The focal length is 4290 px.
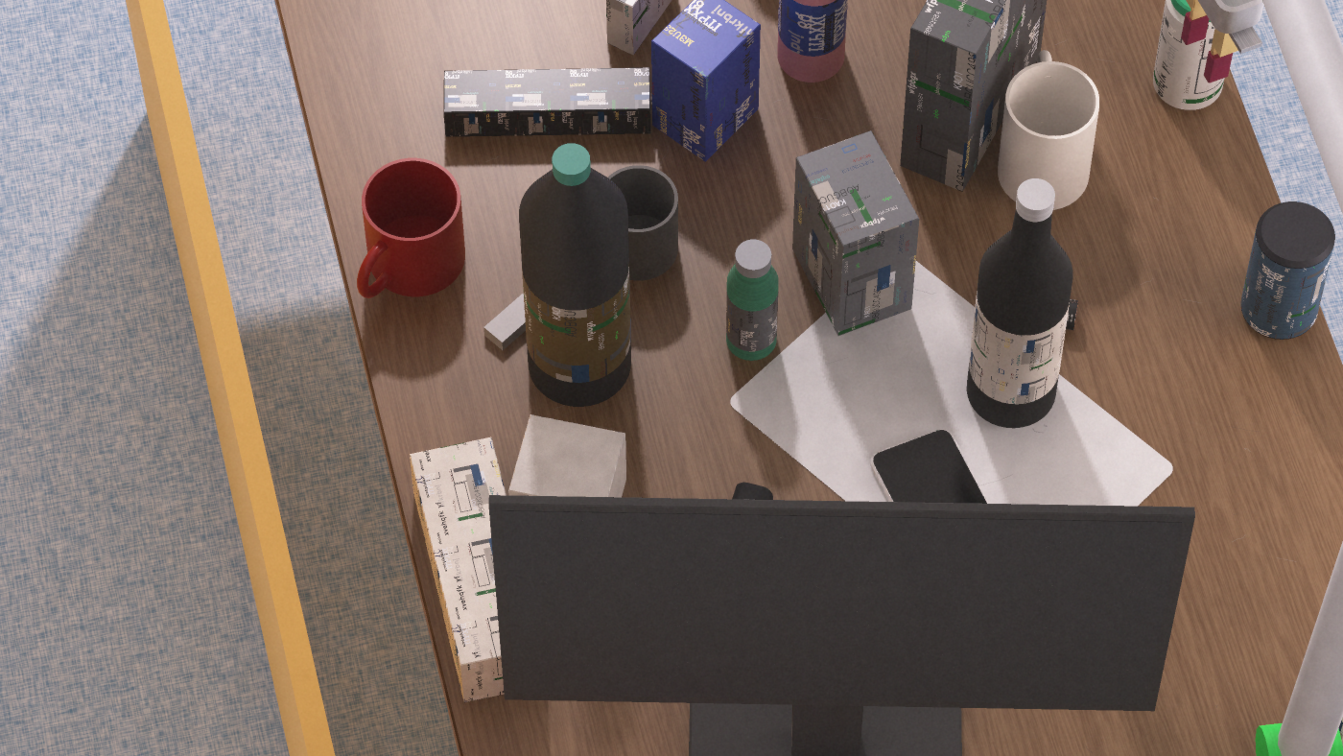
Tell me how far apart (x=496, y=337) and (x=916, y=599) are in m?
0.596

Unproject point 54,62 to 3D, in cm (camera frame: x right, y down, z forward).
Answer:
(-65.8, -33.6, 457.6)

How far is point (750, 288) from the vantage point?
11.695 feet

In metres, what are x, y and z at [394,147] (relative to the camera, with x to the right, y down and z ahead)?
(-0.243, -0.203, 3.768)

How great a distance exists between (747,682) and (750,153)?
61.8 cm

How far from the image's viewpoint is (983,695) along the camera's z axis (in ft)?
10.931

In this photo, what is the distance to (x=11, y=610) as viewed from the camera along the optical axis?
13.905ft

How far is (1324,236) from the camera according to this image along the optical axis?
3.572 m

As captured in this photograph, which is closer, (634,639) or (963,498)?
(634,639)

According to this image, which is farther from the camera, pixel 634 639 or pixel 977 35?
pixel 977 35

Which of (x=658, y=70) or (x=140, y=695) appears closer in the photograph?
(x=658, y=70)

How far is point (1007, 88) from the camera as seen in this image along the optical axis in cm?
366.3

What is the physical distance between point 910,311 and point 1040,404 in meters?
0.154

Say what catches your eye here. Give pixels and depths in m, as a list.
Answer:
- block [507, 324]: 3.658 m
- mug [1048, 129]: 3.760 m

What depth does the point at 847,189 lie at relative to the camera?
3571 mm

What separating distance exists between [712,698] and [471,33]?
767mm

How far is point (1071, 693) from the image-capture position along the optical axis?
3326 mm

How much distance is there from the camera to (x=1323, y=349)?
3.659 metres
